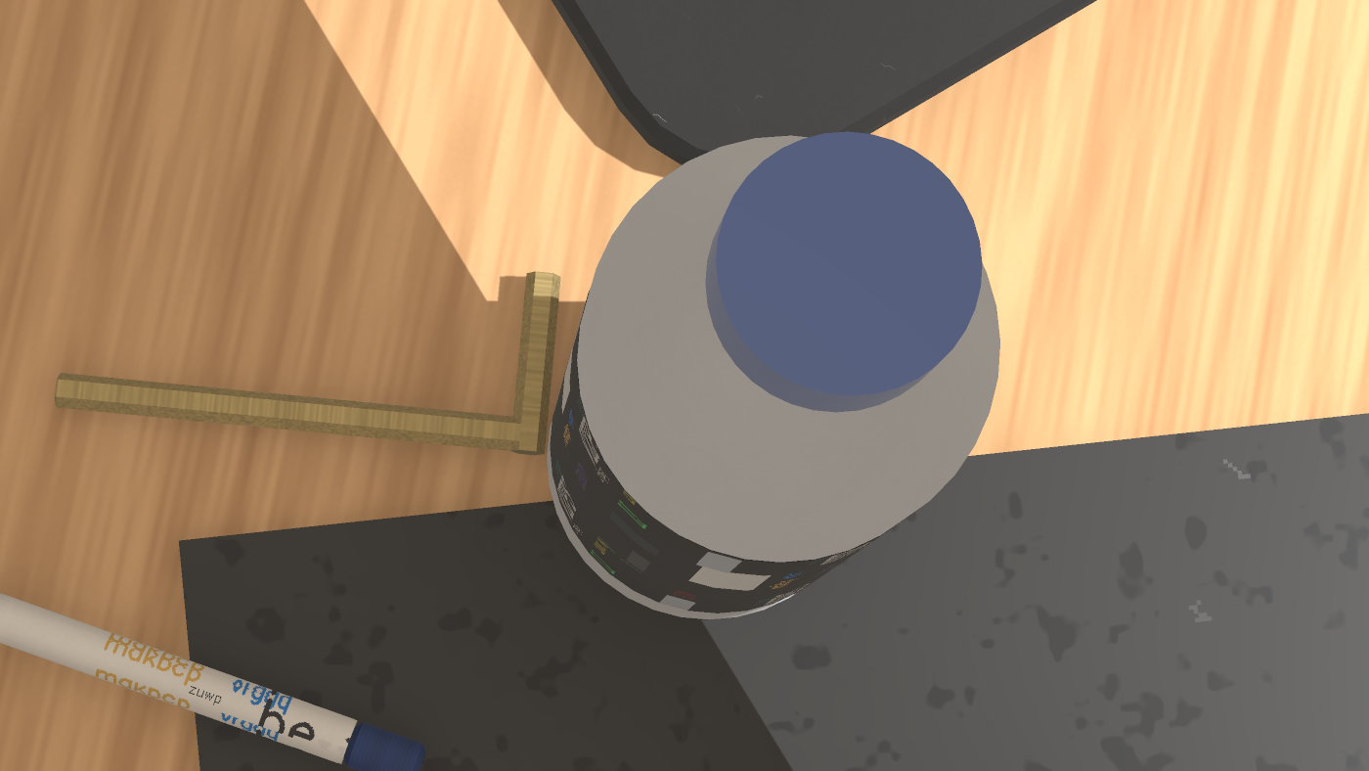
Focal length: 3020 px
Pick the nearer of the spot at pixel x=851, y=441 and the hex key @ x=355, y=414.

The spot at pixel x=851, y=441

What's the range from the camera to the bottle @ x=772, y=371 in cm?

33.6 cm

Give me the range from the camera to the spot at pixel x=327, y=703. Answer in cm.

49.7 cm

distance from camera to the spot at pixel x=522, y=413 in cm?

50.4 cm

Quick one: depth of the spot at pixel x=233, y=686 in cm?

48.9 cm

How much distance separates the camera from the spot at pixel x=25, y=498 in cm?

50.0 cm

In this image, is the spot at pixel x=145, y=566 over 100 cm away from the camera? (Y/N)

N

